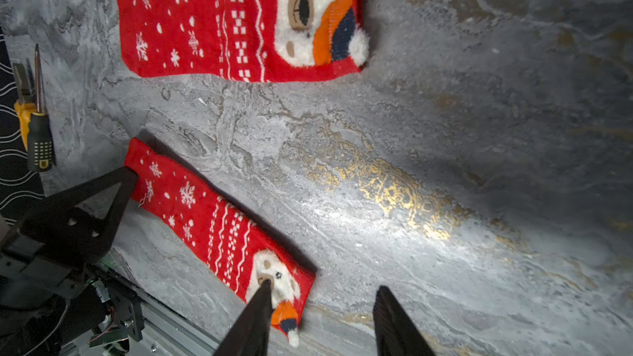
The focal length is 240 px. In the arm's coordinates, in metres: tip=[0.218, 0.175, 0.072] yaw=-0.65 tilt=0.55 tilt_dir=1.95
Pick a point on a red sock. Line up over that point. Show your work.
Red sock: pixel (242, 14)
Spot straight below the gripper: (377, 233)
Offset right in the image ≈ -0.091 m
Offset up in the image ≈ 0.127 m
Image right, in the arm's axes = (cos(yaw), sin(yaw)) = (cos(-0.65), sin(-0.65)) = (0.796, -0.605)
Image up, in the arm's axes = (-sin(yaw), cos(yaw)) = (0.605, 0.796)
Move = offset right · image right + offset up · image up = -0.091 · (0.796, -0.605) + 0.127 · (0.605, 0.796) = (0.004, 0.156) m
New position = tip + move = (0.218, 0.175) + (0.004, 0.156) = (0.222, 0.331) m
Length of the move = √(0.004² + 0.156²) = 0.156 m
Lined up already (within 0.02 m)? 0.156 ≥ 0.02, so no
